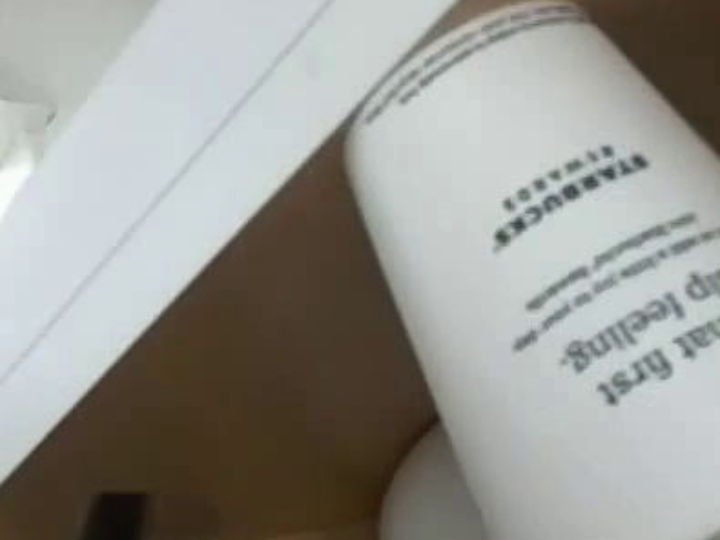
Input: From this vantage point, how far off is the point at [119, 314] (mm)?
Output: 270 mm
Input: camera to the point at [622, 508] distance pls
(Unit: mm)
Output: 188 mm
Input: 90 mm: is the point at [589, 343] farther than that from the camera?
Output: Yes
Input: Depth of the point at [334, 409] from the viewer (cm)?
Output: 35.7 cm
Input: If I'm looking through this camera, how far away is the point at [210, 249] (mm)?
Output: 254 mm
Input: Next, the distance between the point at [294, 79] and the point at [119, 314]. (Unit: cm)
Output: 6.4 cm
